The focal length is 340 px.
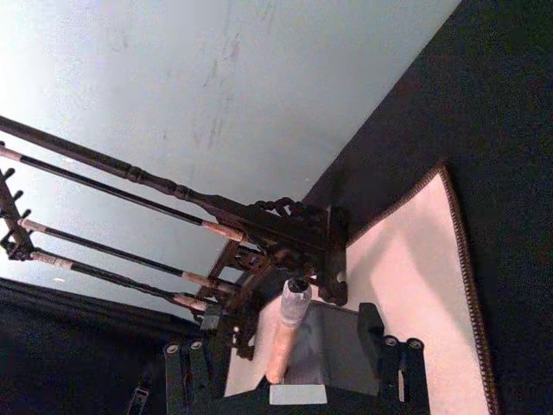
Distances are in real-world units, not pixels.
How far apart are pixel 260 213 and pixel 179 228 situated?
40.0cm

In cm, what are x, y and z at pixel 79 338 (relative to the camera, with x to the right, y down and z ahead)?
(-58.9, 39.6, 102.1)

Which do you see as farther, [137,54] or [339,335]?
[137,54]

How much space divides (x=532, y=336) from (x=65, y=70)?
497 mm

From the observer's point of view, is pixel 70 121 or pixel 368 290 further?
pixel 70 121

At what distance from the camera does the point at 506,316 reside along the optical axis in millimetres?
158

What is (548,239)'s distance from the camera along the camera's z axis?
152 millimetres

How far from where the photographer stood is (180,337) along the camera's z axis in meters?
1.113

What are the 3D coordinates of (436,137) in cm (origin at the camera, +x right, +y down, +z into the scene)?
(12.2, -5.3, 25.5)

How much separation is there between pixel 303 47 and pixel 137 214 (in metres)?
0.454

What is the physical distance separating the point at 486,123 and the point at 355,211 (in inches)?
5.99

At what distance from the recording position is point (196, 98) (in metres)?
0.412

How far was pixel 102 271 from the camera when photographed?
0.449 meters

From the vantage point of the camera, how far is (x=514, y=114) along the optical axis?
0.192m

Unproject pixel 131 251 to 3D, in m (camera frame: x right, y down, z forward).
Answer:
(-0.328, 0.099, 0.780)

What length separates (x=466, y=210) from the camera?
0.666 ft

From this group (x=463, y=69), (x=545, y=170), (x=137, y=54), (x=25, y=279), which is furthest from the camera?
(x=25, y=279)

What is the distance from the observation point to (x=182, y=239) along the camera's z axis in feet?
2.298

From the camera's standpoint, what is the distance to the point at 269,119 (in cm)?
42.2

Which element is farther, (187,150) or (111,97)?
(187,150)

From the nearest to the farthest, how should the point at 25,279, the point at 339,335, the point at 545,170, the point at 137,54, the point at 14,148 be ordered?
the point at 545,170 < the point at 339,335 < the point at 137,54 < the point at 14,148 < the point at 25,279

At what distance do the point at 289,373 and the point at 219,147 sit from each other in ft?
1.049

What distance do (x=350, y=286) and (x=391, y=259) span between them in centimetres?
5.9
